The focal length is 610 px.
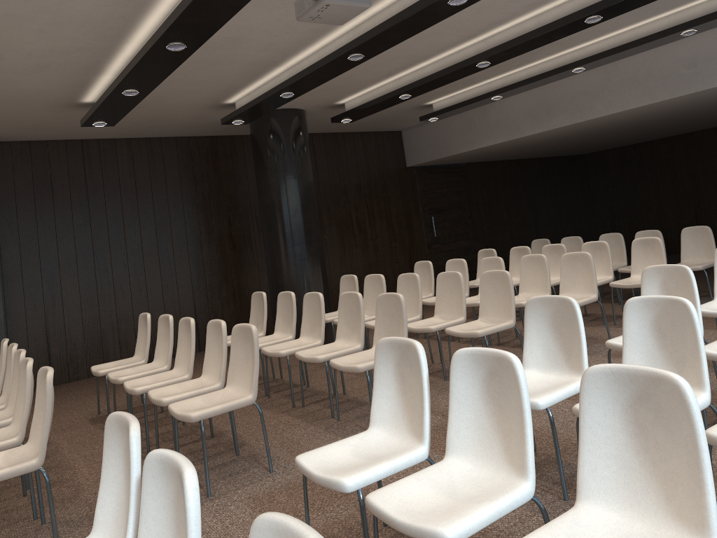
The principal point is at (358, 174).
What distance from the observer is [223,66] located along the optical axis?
592 cm

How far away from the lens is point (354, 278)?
24.0 feet

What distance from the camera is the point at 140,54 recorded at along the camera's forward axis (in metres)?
4.66

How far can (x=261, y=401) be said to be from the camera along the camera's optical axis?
5.60m

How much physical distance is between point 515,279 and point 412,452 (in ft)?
20.0

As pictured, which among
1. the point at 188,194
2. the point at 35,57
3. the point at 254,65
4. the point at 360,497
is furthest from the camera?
the point at 188,194

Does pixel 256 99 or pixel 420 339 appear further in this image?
pixel 420 339

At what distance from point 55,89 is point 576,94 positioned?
6.42 metres

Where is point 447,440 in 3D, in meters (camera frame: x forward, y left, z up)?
(2.46, -0.35, -1.07)

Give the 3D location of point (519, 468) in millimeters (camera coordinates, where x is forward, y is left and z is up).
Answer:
(2165, -569, -1037)

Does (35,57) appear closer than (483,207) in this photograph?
Yes

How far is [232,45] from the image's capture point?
535 cm

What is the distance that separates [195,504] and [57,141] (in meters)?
7.73

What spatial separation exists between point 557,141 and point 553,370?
7806mm

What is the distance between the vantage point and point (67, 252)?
8051mm

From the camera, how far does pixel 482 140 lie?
32.5ft

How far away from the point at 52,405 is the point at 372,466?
191 cm

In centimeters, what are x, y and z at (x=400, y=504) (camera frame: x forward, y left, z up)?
(213, -15, -114)

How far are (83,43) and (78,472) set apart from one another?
3169 mm

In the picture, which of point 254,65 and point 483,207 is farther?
point 483,207

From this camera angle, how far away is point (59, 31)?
451 cm

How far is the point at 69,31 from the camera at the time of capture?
14.8 feet

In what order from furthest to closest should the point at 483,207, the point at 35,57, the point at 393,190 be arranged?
the point at 483,207, the point at 393,190, the point at 35,57
